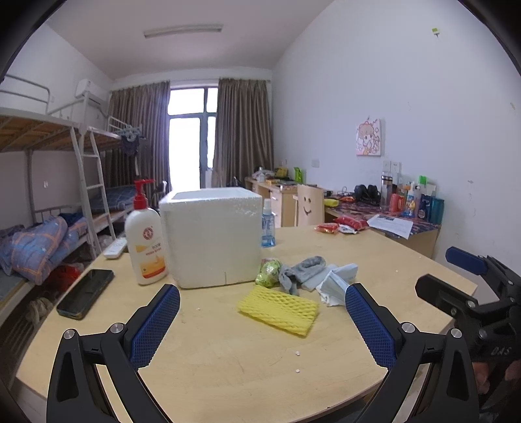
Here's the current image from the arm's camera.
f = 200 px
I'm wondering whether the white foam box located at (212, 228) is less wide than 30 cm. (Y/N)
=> Y
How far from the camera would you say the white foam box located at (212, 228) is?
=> Approximately 31.8 cm.
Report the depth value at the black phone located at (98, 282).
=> About 29.1 cm.
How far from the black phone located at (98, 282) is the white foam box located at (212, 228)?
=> Roughly 27.2 cm.
